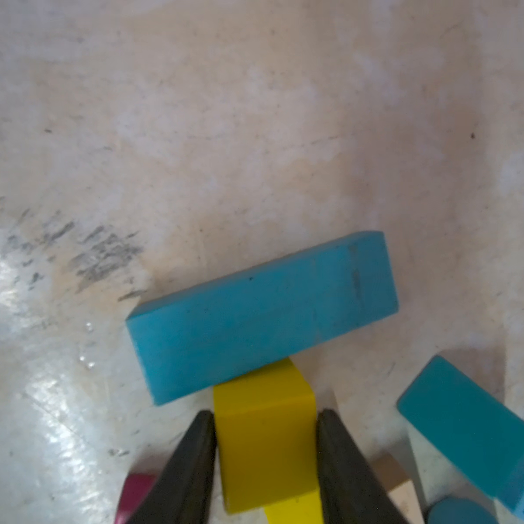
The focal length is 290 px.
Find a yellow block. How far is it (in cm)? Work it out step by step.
Pixel: (264, 436)
Edge pixels: (217, 440), (315, 429)
Span in pixels = √((315 - 217)² + (440 - 429)²) = 99 px
Physical span ≈ 2.8 cm
Distance = focal length · physical span / span in pixels = 290 · 2.8 / 99 = 8.2 cm
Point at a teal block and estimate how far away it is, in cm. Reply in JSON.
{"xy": [263, 313], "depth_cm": 9.7}
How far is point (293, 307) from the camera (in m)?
0.099
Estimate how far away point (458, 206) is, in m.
0.126
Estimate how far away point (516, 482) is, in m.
0.137
